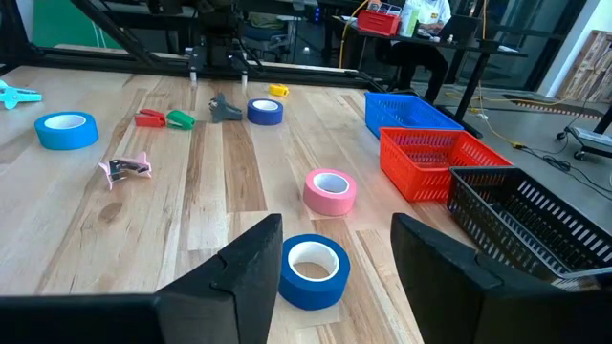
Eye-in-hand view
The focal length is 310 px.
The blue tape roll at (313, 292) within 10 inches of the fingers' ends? Yes.
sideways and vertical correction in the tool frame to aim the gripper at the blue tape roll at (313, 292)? 0.4 inches left, 4.6 inches down.
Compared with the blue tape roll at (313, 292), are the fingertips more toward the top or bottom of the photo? Top.
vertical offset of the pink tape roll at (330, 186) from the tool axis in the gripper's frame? 3.6 inches down.
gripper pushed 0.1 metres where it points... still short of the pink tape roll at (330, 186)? Yes.
